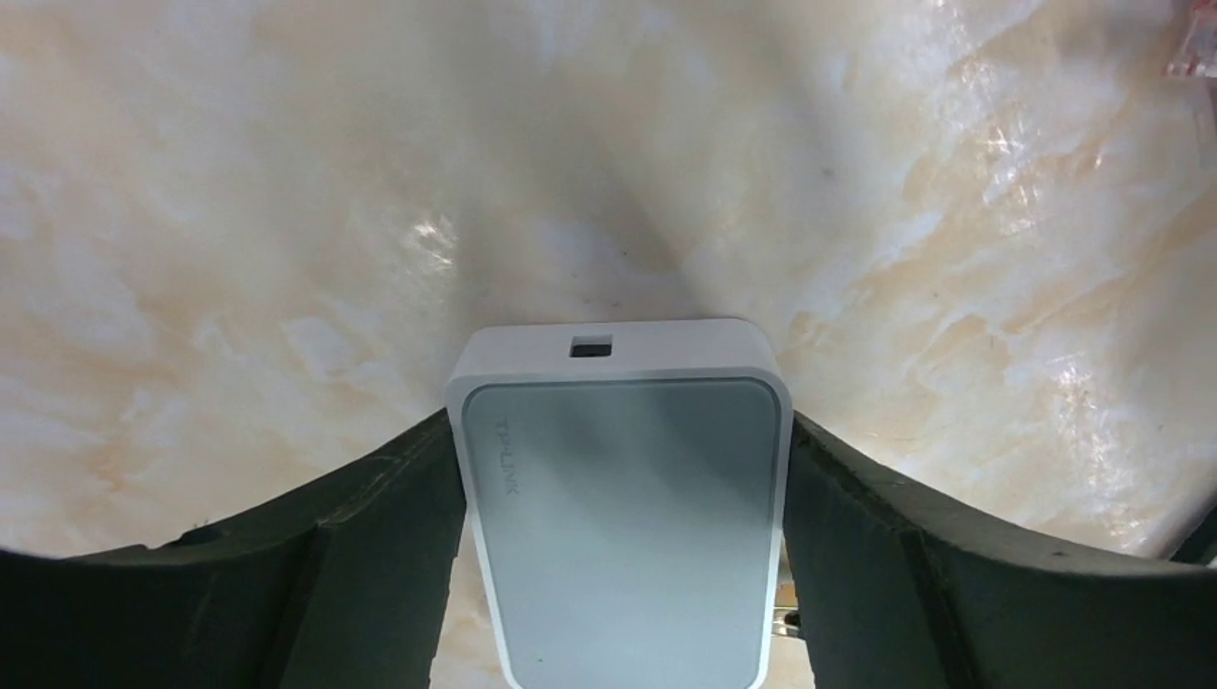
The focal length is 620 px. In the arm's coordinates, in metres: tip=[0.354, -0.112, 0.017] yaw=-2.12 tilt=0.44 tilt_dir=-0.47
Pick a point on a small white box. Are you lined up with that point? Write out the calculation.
Small white box: at (619, 416)
Spot straight below the gripper: (618, 424)
Gap right in the picture ≈ 0.001 m
Gap up in the picture ≈ 0.017 m
Picture right, in the arm's axes = (cos(yaw), sin(yaw)) = (cos(-2.12), sin(-2.12)) = (-0.522, -0.853)
Picture up, in the arm's axes = (-sin(yaw), cos(yaw)) = (0.853, -0.522)
Move = gap right · picture right + gap up · picture up = 0.001 · (-0.522, -0.853) + 0.017 · (0.853, -0.522) = (0.014, -0.010) m
Goal = tip + move = (0.354, -0.112) + (0.014, -0.010) = (0.368, -0.122) m
Distance to move = √(0.014² + (-0.010)²) = 0.017 m
Lined up (within 0.02 m)? 0.017 < 0.02, so yes
